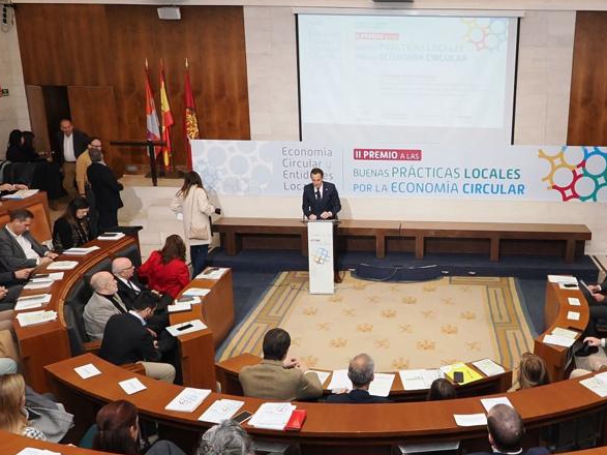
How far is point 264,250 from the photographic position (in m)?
10.2

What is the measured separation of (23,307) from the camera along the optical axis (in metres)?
5.92

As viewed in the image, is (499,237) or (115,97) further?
(115,97)

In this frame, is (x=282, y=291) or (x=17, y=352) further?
(x=282, y=291)

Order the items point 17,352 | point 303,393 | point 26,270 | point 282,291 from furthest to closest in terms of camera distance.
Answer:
1. point 282,291
2. point 26,270
3. point 17,352
4. point 303,393

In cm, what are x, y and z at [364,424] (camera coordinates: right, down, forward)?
(35, 113, 377)

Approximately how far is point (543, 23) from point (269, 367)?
8.93 m

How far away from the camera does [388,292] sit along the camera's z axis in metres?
8.44

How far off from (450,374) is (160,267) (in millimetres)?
3574

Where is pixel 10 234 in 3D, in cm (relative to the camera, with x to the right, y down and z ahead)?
(-296, 10, 749)

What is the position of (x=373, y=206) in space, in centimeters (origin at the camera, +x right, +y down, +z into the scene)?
(106, -29, 994)

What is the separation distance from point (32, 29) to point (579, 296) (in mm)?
10568

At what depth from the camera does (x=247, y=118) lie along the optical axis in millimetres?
12270

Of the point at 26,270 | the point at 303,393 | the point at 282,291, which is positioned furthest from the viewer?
the point at 282,291

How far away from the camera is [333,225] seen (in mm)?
8523

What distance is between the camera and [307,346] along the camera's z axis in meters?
6.89

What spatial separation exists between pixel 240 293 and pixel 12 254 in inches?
101

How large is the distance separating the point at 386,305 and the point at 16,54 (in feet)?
28.5

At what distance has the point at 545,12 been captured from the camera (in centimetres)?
1106

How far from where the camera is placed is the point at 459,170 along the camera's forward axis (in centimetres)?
957

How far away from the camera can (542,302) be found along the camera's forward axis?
26.1 feet

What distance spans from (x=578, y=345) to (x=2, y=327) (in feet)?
15.5

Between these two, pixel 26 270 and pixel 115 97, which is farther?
pixel 115 97
